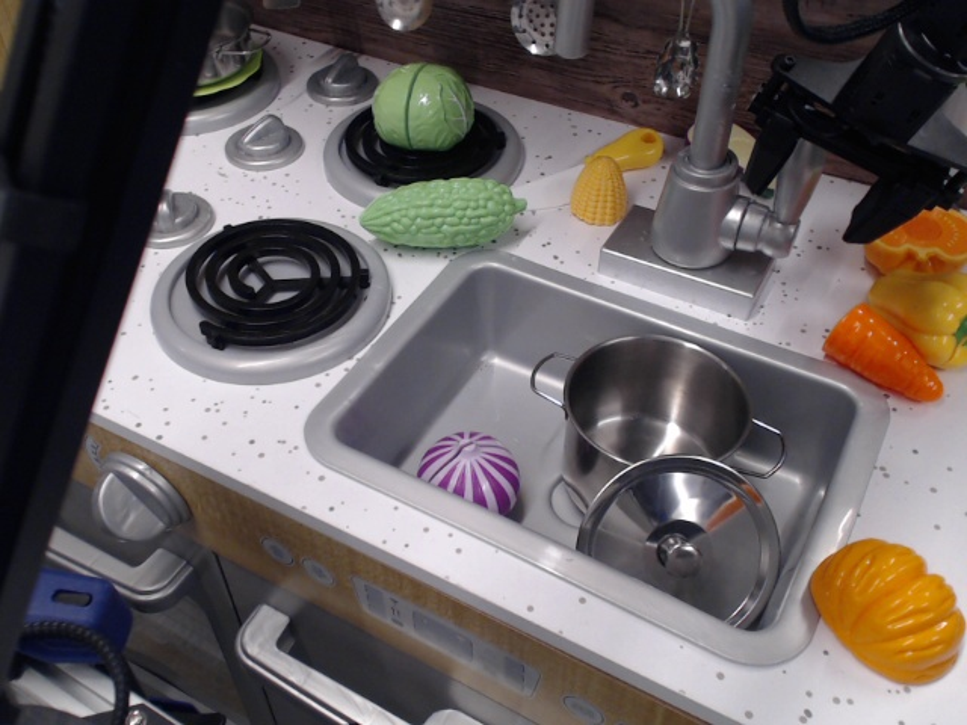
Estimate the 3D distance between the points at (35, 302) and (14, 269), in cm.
0.7
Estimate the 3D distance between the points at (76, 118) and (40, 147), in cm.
0.6
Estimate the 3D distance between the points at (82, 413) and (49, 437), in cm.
0.6
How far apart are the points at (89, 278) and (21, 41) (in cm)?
3.5
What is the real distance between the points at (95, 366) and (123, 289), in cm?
1.5
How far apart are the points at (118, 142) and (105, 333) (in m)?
0.03
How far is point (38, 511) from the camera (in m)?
0.16
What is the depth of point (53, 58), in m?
0.12
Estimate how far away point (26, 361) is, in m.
0.14
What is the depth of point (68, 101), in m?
0.12
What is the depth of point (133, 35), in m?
0.12
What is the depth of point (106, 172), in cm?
13.4
